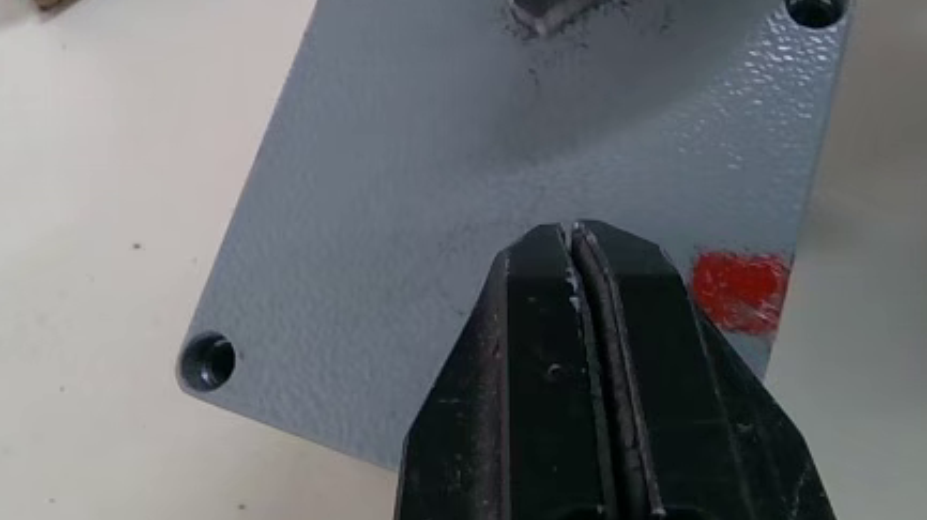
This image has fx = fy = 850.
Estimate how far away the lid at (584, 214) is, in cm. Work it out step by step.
Real size ≈ 7.1 cm
Edge pixels: (264, 136), (790, 265)
Apparent size = √((790 - 264)² + (265 - 136)²) = 542 px
Depth = focal length · real size / apparent size = 850 · 7.1 / 542 = 11.1 cm
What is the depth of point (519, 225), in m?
0.108
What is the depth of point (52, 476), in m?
0.172
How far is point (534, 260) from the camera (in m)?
0.087
